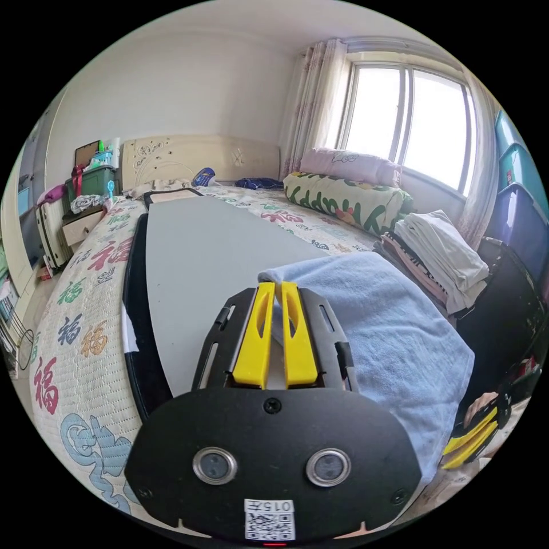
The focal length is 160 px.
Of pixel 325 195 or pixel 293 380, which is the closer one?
pixel 293 380

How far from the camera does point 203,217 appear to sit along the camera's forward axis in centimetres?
63.3

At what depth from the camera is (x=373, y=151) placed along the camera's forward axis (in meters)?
1.309

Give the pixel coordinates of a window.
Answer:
[412, 131]

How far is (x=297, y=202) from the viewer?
1273 mm

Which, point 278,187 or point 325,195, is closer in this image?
point 325,195

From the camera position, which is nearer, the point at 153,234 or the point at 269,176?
the point at 153,234

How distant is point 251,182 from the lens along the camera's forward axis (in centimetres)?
169.8

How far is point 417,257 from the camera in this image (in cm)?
46.1

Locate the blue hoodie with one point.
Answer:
(377, 337)

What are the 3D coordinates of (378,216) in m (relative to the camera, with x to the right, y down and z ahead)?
(0.596, -0.375, 0.792)

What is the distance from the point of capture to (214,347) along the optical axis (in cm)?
7.3

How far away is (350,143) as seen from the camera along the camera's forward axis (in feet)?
4.826

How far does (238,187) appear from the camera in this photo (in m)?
1.584

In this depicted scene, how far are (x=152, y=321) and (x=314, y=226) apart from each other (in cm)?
74.2

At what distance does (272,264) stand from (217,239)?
0.208 meters

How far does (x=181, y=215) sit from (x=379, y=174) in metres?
1.213

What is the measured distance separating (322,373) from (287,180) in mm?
1579

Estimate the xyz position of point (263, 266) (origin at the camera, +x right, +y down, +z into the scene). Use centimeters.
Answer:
(-3.3, -3.2, 38.1)

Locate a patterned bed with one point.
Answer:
[74,320]

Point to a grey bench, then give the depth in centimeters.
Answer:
[211, 269], 34.6 centimeters
